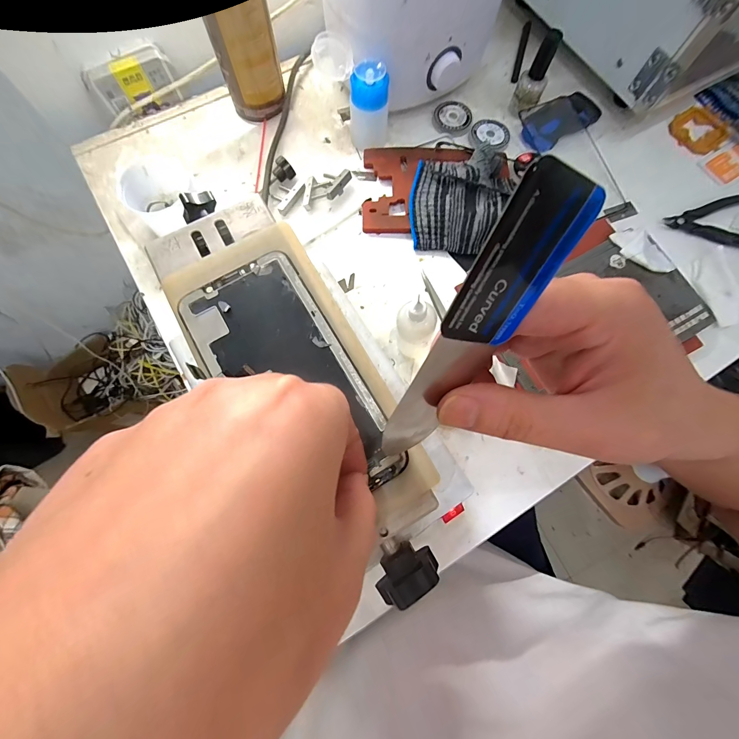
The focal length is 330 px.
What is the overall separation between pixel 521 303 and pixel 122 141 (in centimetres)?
50.2

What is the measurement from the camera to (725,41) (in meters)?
0.444

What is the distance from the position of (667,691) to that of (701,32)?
531 mm

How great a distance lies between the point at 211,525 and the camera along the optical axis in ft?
0.207

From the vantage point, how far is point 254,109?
1.259ft

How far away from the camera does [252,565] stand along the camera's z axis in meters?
0.062

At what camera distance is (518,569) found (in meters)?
0.315

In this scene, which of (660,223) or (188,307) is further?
(660,223)

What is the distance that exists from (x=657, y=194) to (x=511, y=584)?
0.455m

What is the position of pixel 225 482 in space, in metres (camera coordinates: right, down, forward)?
(-0.030, 0.024, 0.069)

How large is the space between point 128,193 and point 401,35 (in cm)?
31.2

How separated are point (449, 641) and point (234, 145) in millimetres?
535

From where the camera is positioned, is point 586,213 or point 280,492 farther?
point 586,213

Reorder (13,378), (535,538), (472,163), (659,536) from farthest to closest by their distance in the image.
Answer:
(659,536) > (13,378) > (535,538) > (472,163)

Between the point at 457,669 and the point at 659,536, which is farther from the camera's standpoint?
the point at 659,536

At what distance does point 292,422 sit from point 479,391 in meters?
0.077

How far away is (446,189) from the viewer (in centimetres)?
35.8

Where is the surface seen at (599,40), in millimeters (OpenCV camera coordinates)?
(267, -381, 383)

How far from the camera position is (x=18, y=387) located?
80.5 cm

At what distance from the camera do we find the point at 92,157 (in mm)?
381

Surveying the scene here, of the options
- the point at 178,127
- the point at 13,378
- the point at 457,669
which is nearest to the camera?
the point at 457,669

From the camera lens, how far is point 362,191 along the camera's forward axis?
0.375 metres

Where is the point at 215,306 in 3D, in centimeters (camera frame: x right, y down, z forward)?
(-8.3, -3.4, 17.8)
